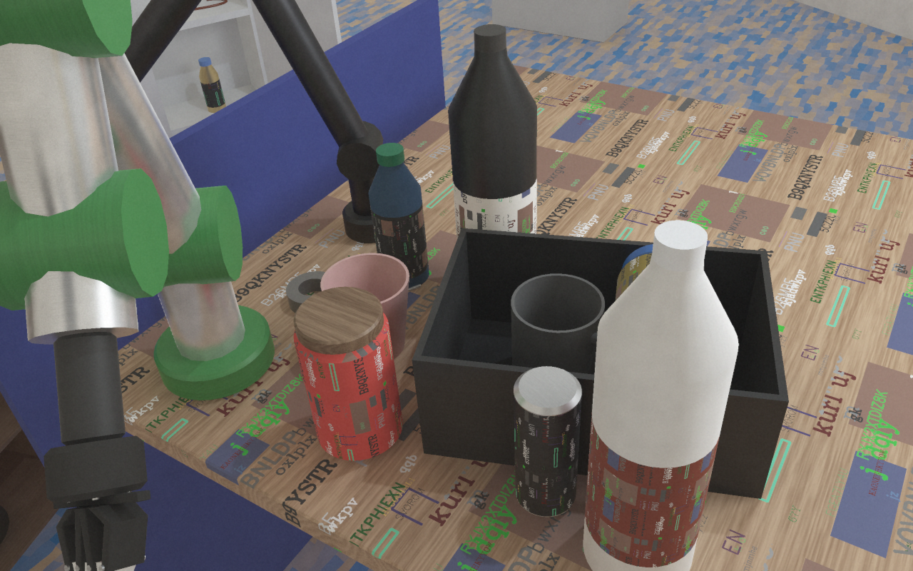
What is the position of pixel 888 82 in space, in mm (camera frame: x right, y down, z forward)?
(1712, -804, 3154)

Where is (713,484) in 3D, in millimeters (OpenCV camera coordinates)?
(222, 171, 686)

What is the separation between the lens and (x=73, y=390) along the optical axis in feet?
1.748

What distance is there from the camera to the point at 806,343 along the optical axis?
83.1cm

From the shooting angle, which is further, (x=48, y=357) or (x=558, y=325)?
(x=48, y=357)

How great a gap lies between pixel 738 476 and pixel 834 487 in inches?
3.59

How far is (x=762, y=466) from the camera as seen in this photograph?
2.164 ft

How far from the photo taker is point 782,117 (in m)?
1.228

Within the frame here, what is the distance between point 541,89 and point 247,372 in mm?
777

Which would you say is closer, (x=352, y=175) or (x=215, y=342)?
(x=215, y=342)

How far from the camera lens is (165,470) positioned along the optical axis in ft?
3.988

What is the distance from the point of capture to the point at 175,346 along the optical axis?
83.2 cm

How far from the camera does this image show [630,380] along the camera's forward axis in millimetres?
490

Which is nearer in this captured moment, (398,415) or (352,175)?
(398,415)

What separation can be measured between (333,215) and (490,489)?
504mm

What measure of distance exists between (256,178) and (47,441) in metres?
0.461

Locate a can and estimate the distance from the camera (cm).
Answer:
[546, 440], 61.7 cm

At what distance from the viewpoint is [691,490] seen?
54.7cm
